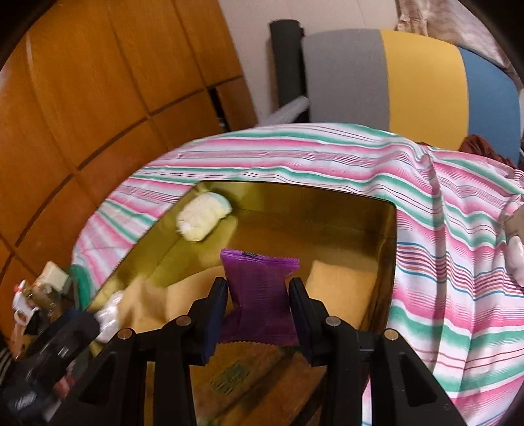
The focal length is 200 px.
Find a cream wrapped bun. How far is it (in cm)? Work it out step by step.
Location: (204, 217)
Opposite edges: (180, 235), (222, 195)
Span in pixels = sqrt((222 - 180)^2 + (235 - 195)^2) = 58 px
True span ≈ 8.1 cm
Distance from the camera = focal length * true span / span in pixels = 200 * 8.1 / 58 = 27.9 cm
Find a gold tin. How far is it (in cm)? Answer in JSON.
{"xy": [295, 203], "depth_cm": 23.6}
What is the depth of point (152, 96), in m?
0.63
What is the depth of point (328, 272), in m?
0.15
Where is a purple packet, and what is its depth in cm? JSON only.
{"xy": [259, 282], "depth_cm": 11.7}
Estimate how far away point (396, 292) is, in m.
0.14
